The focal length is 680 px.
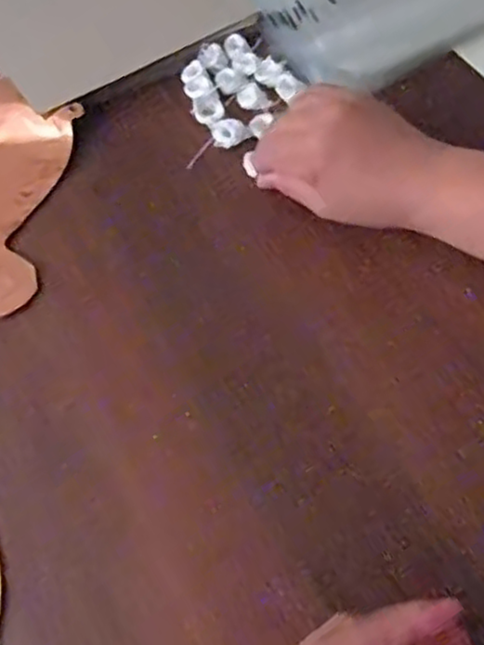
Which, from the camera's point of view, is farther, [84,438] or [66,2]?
[66,2]

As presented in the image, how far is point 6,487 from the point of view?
13.92 inches

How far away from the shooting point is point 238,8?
1.864ft

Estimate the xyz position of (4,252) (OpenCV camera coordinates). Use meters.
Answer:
(-0.148, -0.044, 0.416)

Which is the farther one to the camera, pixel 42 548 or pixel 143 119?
pixel 143 119

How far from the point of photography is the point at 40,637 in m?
0.32

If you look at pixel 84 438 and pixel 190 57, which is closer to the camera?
pixel 84 438

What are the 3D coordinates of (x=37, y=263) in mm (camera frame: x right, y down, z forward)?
(-126, -37, 413)

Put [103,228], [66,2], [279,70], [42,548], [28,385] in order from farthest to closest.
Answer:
[66,2] > [279,70] > [103,228] > [28,385] > [42,548]

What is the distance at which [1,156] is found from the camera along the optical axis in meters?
0.44

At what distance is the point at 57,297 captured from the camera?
1.326 feet

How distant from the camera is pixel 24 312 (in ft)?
1.31

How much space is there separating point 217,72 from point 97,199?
134 millimetres

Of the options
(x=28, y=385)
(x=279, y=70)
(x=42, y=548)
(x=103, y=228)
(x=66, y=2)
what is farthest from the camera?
(x=66, y=2)

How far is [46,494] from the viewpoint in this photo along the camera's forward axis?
1.164 ft

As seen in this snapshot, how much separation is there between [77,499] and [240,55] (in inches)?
12.78

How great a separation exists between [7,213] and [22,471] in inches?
6.53

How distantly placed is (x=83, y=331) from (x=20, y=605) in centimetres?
14.3

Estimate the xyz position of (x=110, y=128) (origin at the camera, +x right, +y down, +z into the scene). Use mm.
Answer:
(-93, -137, 463)

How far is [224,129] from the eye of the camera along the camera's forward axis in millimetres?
445

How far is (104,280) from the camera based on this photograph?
41.1 centimetres

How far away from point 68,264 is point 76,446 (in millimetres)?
112

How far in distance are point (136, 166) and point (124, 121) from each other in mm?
43
